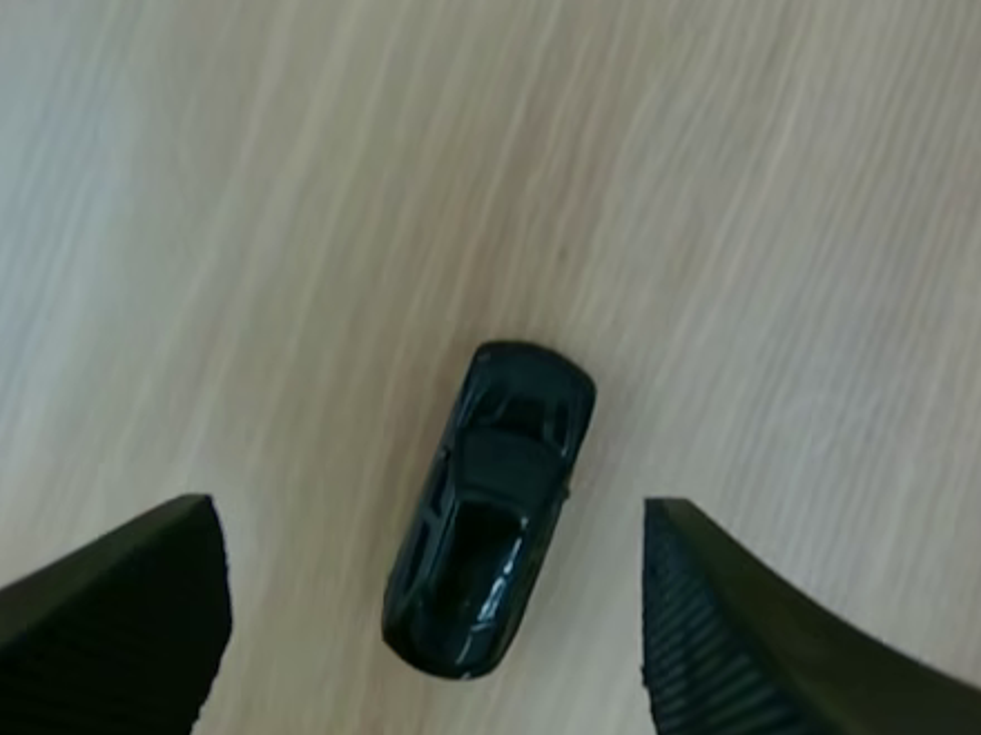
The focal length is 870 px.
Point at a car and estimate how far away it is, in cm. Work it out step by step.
Location: (487, 506)
Edges: (427, 674), (547, 350)
Size in the image = sqrt((547 - 427)**2 + (674 - 350)**2) = 346 px
Physical size ~ 6.9 cm
Depth = focal length * physical size / size in the image = 870 * 6.9 / 346 = 17.3 cm
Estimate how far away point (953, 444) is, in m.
0.20
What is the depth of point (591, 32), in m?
0.19
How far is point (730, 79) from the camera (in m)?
0.19
